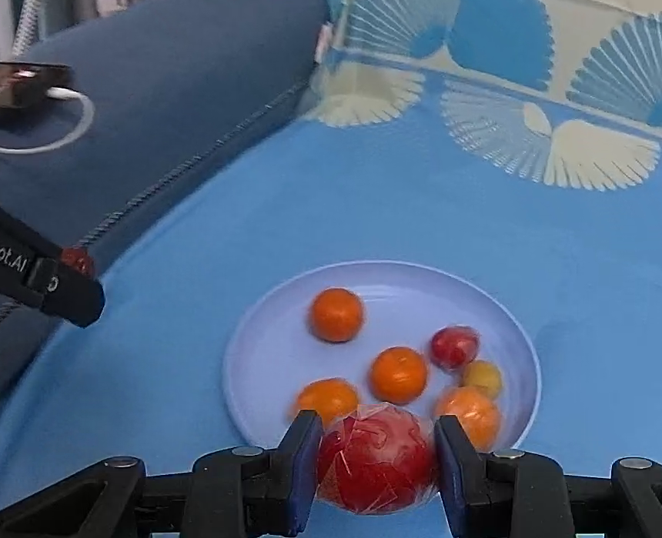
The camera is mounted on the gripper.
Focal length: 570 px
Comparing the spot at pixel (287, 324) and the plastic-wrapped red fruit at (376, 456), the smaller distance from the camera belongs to the plastic-wrapped red fruit at (376, 456).
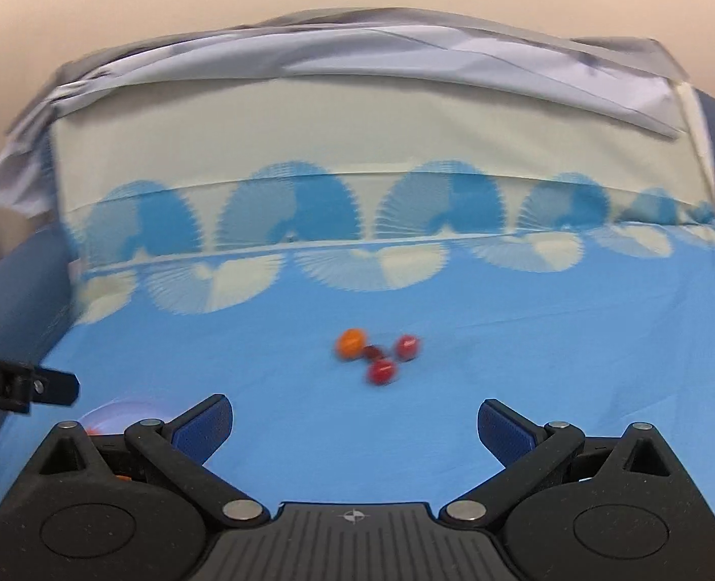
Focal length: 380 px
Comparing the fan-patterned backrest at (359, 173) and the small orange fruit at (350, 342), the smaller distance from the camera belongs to the small orange fruit.
